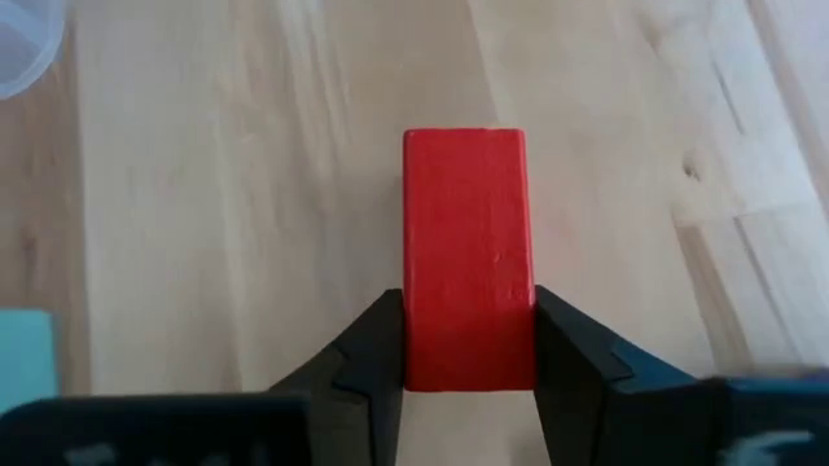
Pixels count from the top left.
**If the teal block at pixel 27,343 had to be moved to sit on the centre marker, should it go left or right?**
right

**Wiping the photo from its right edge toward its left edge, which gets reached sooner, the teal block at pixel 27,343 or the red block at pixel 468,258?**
the red block

